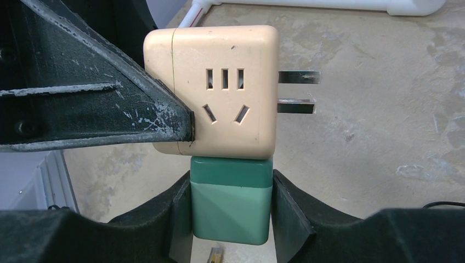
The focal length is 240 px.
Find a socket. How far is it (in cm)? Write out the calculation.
Location: (215, 63)
Opposite edges: (211, 27), (211, 156)
Apparent size = 156 − 27 = 129 px
Actual size ≈ 5.4 cm
Distance = focal length × actual size / apparent size = 240 × 5.4 / 129 = 10.0 cm
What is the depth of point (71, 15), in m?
0.093
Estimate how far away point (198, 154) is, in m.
0.107
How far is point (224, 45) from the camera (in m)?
0.093
